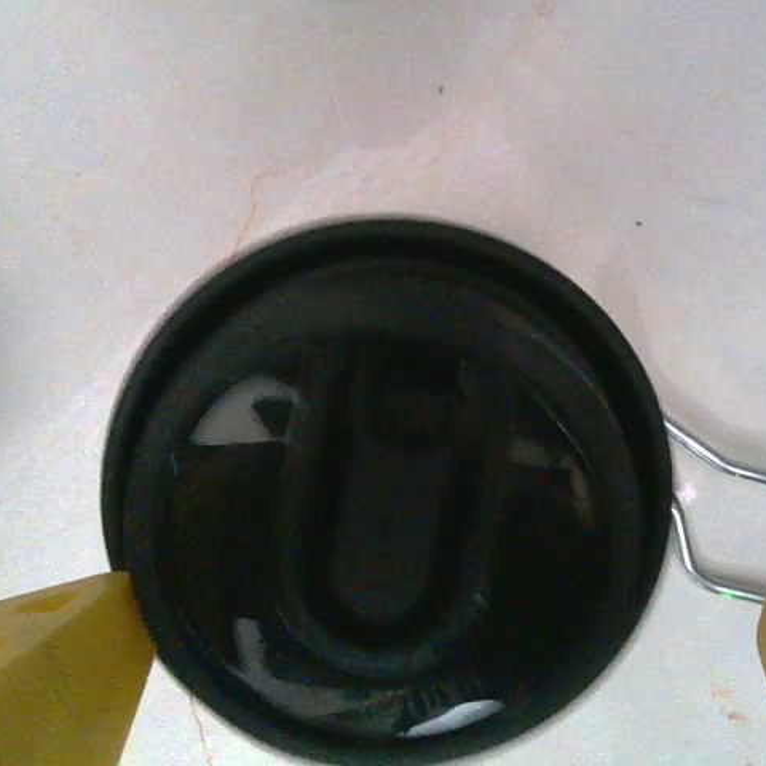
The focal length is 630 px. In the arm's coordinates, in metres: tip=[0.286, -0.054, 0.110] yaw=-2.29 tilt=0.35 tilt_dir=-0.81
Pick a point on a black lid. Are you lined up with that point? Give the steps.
Black lid: pixel (383, 559)
Where the gripper would land: (460, 607)
Gap right in the picture ≈ -0.012 m
Gap up in the picture ≈ 0.007 m
Picture right, in the arm's axes = (cos(yaw), sin(yaw)) = (cos(-2.29), sin(-2.29)) = (-0.659, -0.752)
Picture up, in the arm's axes = (-sin(yaw), cos(yaw)) = (0.752, -0.659)
Move = gap right * picture right + gap up * picture up = -0.012 * (-0.659, -0.752) + 0.007 * (0.752, -0.659) = (0.013, 0.004) m
Goal = tip + move = (0.286, -0.054) + (0.013, 0.004) = (0.299, -0.050) m
Length of the move = sqrt(0.013^2 + 0.004^2) = 0.014 m
Lined up (within 0.02 m)? 0.014 < 0.02, so yes
